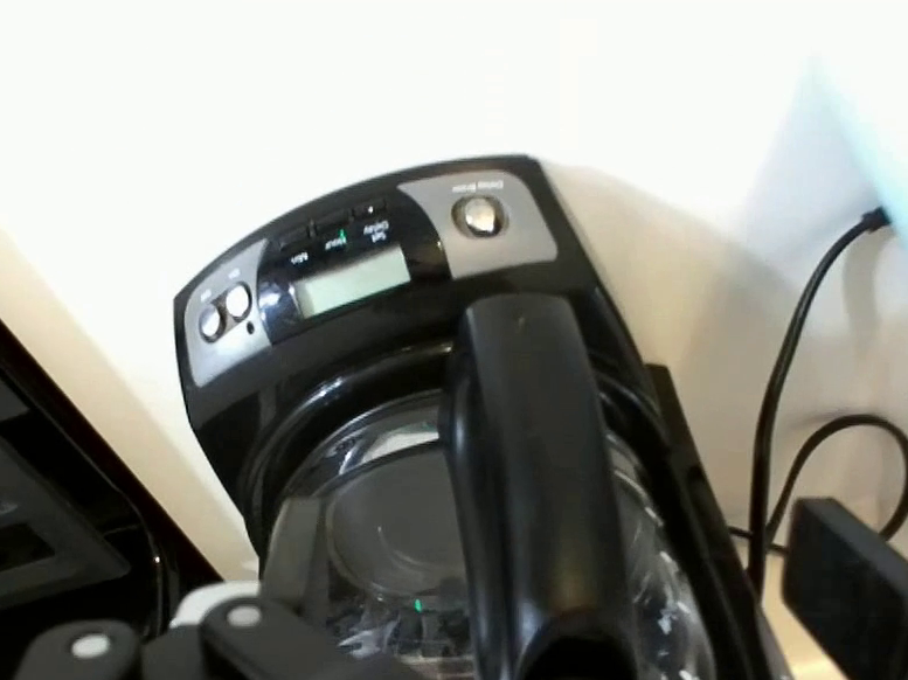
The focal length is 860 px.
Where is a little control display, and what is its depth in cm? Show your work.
Location: (326, 290)
Edges: (297, 302), (404, 262)
Apparent size = sqrt((404 - 297)**2 + (302 - 262)**2) = 114 px
True size ~ 3.6 cm
Depth = focal length * true size / apparent size = 860 * 3.6 / 114 = 27.2 cm
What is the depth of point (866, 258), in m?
0.326
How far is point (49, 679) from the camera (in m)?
0.101
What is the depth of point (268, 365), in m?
0.270
